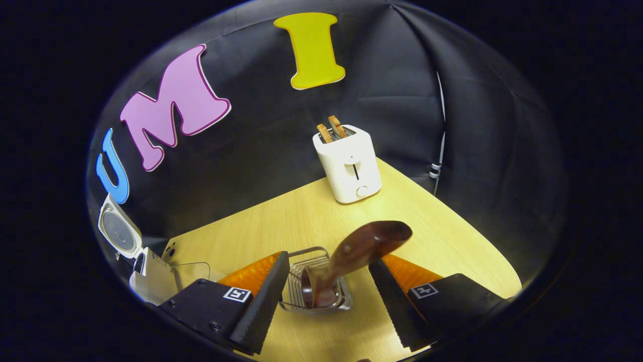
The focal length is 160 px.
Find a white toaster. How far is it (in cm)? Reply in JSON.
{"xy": [347, 155], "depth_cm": 30.9}
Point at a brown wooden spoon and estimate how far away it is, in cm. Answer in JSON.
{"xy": [380, 237], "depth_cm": 7.1}
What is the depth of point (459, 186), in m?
0.408
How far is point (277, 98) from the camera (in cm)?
34.2
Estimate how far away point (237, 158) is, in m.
0.408
